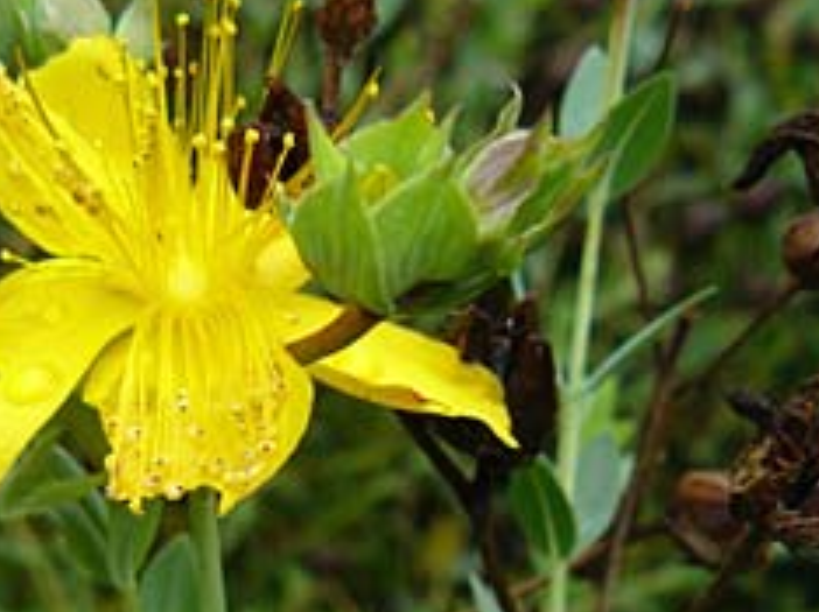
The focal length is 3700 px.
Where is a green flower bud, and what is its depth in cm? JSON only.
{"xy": [428, 208], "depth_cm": 20.0}
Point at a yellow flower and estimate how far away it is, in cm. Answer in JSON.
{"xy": [141, 292], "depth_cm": 23.1}
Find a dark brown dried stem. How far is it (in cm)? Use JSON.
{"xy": [638, 484], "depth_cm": 24.9}
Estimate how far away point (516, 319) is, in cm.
22.2
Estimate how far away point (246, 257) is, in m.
0.229
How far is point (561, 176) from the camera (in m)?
0.207
